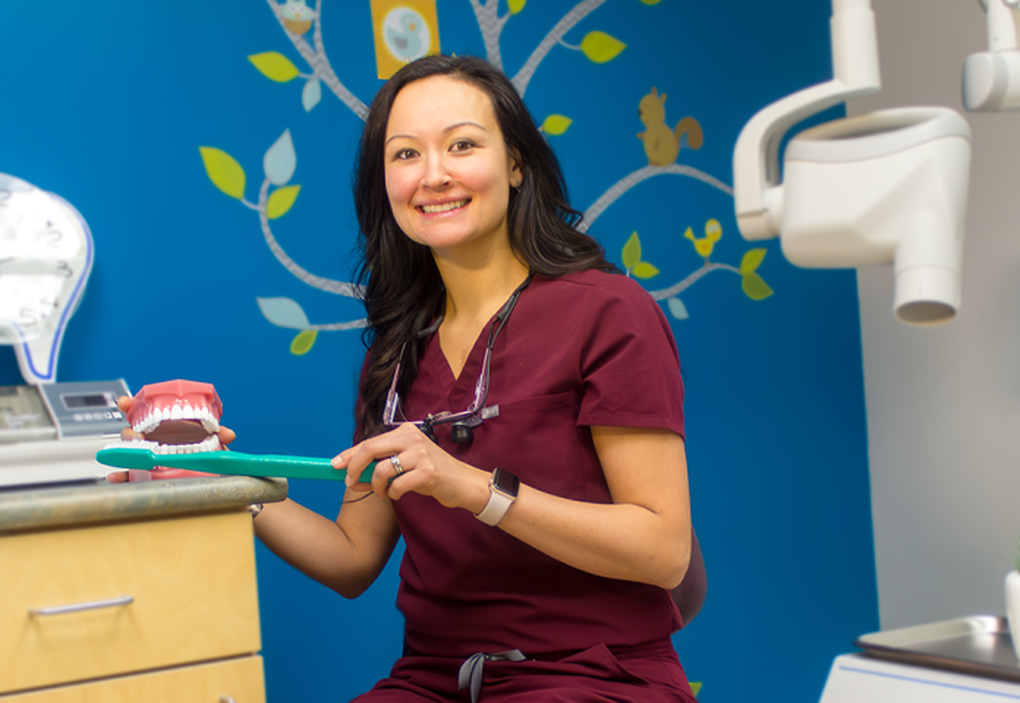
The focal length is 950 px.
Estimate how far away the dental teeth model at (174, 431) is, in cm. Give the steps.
Opposite edges: (174, 380), (174, 477)
Physical span ≈ 11.6 cm
Apparent span = 477 − 380 = 97 px
Depth = focal length × physical span ÷ apparent span = 950 × 11.6 ÷ 97 = 113.6 cm
